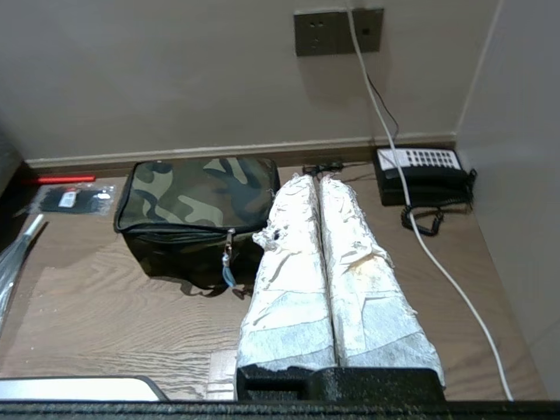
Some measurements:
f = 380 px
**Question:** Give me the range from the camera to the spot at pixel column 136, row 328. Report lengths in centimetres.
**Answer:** 77.7 cm

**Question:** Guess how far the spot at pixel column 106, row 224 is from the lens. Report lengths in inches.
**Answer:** 37.8 in

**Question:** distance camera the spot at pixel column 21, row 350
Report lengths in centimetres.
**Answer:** 77.3 cm

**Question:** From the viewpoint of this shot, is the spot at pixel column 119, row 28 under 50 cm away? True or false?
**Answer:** false

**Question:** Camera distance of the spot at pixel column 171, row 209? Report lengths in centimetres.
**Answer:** 73.4 cm

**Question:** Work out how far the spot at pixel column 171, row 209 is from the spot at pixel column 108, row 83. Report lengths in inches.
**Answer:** 13.8 in

